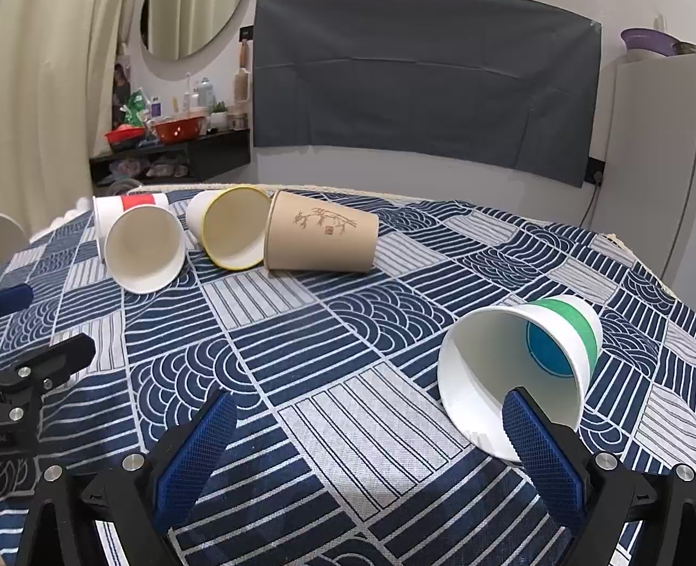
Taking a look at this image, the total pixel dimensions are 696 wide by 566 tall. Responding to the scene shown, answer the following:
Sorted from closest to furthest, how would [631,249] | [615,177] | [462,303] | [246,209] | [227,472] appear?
1. [227,472]
2. [462,303]
3. [246,209]
4. [631,249]
5. [615,177]

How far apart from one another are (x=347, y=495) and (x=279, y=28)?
1.250 meters

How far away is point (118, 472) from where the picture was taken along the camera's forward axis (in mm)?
57

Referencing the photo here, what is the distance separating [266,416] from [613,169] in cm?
113.6

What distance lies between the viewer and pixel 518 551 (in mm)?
89

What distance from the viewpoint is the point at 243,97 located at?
1.031m

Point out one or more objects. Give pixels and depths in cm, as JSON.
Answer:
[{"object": "green-banded cup", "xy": [520, 367], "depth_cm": 17.2}]

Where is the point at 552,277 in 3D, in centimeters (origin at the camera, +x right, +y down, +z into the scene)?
(21.3, -0.9, 29.9)

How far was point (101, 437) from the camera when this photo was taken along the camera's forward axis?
0.415ft

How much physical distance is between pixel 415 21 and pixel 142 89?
3.773ft

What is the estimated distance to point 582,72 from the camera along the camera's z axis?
677mm

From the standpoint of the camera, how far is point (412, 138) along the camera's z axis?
95.3 cm

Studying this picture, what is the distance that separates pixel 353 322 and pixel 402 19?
1.010 m

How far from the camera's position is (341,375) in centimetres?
18.3

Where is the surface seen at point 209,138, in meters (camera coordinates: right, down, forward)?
(-0.445, -0.463, 0.923)

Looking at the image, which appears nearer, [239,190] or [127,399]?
[127,399]

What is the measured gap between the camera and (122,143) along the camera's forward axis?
97.4cm
